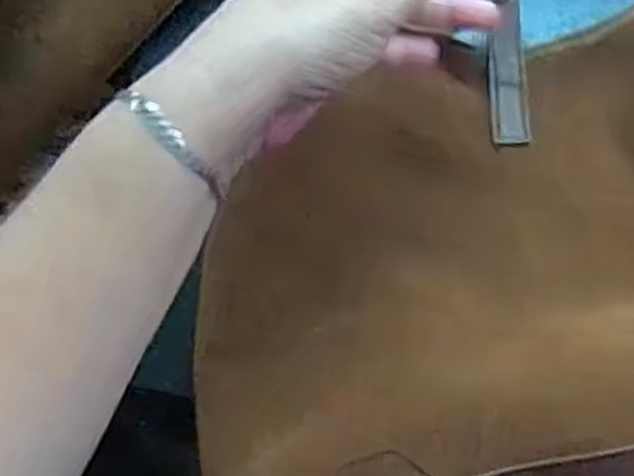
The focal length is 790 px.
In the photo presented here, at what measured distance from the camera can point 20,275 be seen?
0.262m

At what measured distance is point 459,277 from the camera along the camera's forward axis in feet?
1.205

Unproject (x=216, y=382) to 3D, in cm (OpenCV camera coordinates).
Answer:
(-4.1, 6.3, 35.9)

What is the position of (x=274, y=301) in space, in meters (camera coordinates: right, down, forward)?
(-0.017, 0.029, 0.371)

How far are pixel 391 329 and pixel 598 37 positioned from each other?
0.668 ft

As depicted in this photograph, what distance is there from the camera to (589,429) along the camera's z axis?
302 millimetres

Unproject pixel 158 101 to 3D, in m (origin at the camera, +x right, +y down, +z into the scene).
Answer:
(-0.049, -0.044, 0.271)

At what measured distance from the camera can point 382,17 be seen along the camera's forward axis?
0.919 feet

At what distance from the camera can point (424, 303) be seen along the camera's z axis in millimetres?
362

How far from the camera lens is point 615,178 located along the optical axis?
0.381 metres

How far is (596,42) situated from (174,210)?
263mm

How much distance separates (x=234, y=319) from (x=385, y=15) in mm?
159

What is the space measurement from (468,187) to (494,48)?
86 mm

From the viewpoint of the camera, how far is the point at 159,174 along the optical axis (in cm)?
26.5

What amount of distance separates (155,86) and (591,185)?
220 millimetres

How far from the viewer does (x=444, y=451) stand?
1.032 ft

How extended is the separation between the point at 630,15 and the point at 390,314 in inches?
8.56

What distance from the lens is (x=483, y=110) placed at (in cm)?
40.6
